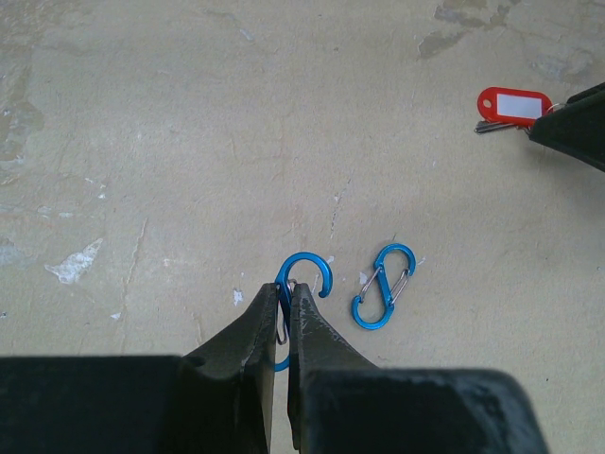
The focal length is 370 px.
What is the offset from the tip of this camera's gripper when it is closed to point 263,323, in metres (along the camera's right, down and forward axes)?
(-0.004, 0.000, -0.050)

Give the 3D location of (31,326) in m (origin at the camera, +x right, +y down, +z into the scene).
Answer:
(-0.143, 0.050, 0.188)

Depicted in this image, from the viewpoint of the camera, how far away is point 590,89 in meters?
0.225

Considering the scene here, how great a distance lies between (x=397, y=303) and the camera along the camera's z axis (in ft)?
0.697

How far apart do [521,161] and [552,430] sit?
0.538ft

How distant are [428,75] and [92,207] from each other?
0.690 ft

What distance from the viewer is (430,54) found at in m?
0.227

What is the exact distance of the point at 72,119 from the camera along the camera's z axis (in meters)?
0.198

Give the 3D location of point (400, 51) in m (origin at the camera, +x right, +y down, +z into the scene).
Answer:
(0.057, -0.110, 0.224)

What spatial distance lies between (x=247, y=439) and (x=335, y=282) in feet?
0.499

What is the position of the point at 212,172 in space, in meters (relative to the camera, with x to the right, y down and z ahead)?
(-0.053, -0.032, 0.205)

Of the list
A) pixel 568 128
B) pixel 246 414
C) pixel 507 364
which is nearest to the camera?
pixel 246 414

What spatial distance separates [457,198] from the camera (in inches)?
8.73

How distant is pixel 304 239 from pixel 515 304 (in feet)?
0.440

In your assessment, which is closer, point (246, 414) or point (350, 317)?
point (246, 414)

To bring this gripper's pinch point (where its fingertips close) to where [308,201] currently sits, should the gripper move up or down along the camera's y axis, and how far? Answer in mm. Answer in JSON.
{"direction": "up", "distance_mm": 41}

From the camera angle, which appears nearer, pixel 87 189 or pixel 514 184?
pixel 87 189

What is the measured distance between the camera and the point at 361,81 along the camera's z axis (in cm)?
22.0

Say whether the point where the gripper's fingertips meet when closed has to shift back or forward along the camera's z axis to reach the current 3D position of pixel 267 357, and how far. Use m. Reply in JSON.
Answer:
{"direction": "back", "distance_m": 0.064}

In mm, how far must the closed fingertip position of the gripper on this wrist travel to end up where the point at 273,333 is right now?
51

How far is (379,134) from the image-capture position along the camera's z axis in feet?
0.718

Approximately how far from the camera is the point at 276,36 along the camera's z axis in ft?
0.708

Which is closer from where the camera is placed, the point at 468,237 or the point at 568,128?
the point at 568,128

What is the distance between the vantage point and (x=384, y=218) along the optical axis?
0.215 m

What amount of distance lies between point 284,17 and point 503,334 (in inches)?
9.07

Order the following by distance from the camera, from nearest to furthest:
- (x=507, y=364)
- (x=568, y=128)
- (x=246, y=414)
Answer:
(x=246, y=414)
(x=568, y=128)
(x=507, y=364)

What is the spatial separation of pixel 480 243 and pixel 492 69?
111mm
